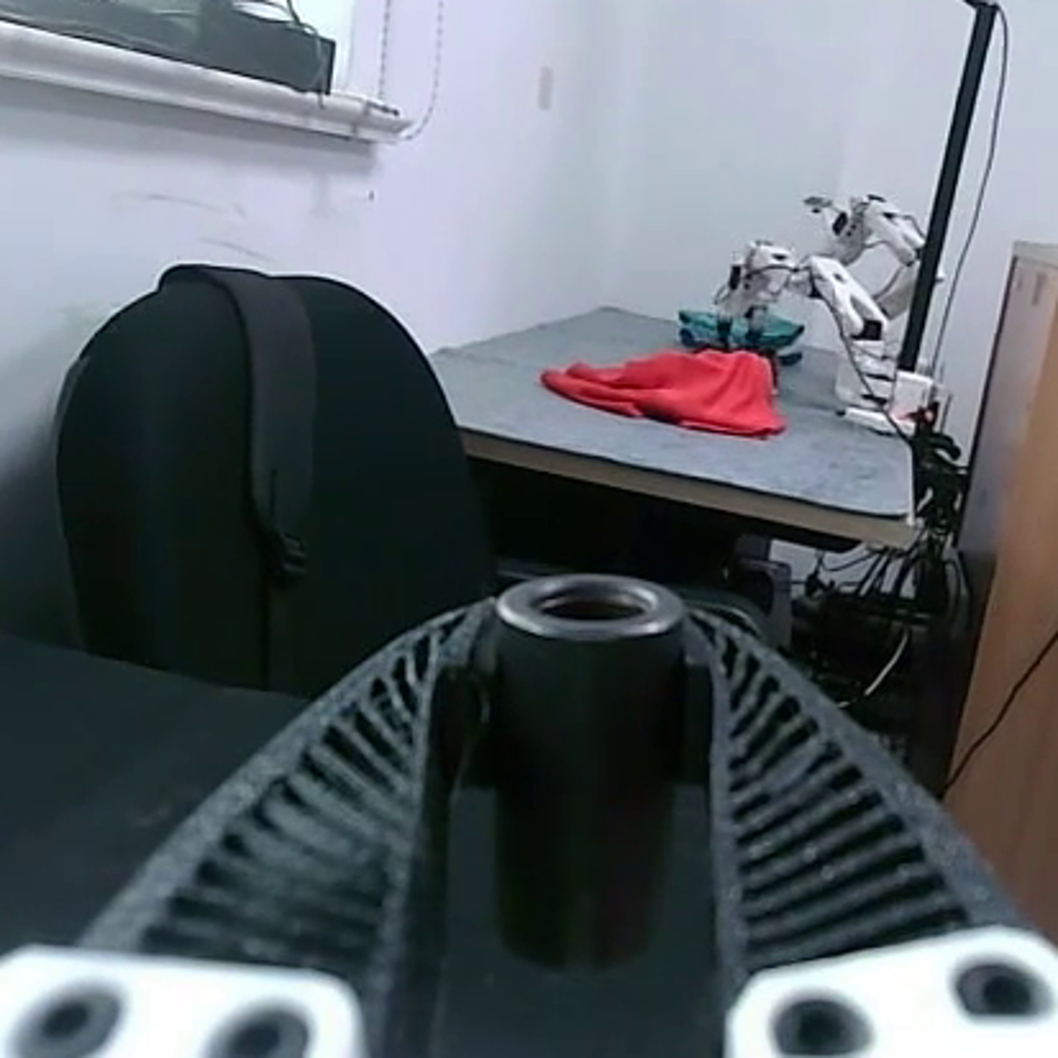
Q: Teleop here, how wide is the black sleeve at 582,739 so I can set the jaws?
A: 21 millimetres
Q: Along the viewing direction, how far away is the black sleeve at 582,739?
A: 121 millimetres
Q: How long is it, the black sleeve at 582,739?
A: 43 millimetres
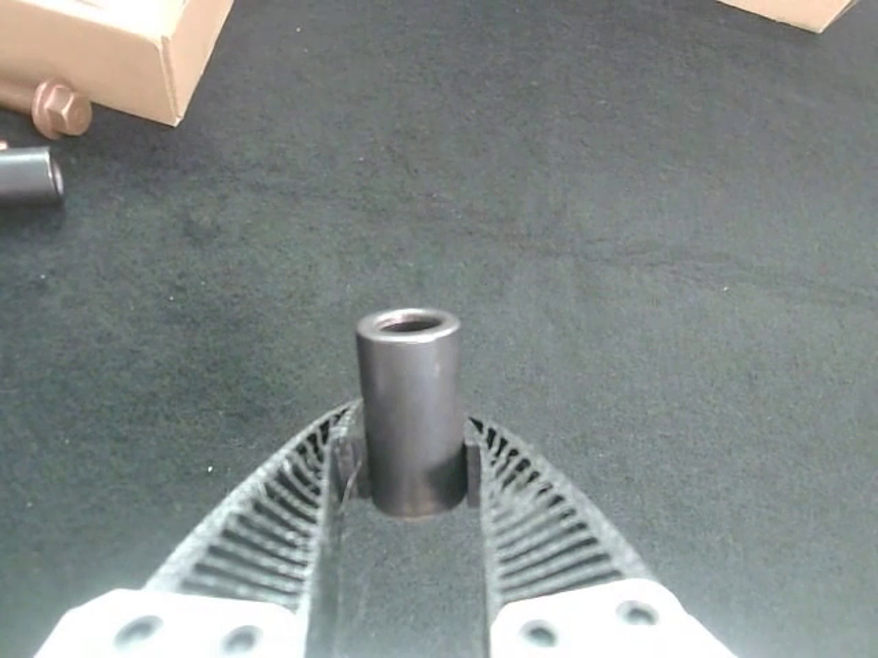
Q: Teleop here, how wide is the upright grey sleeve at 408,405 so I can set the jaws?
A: 18 millimetres
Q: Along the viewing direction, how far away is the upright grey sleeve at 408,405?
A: 110 millimetres
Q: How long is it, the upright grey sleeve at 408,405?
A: 39 millimetres
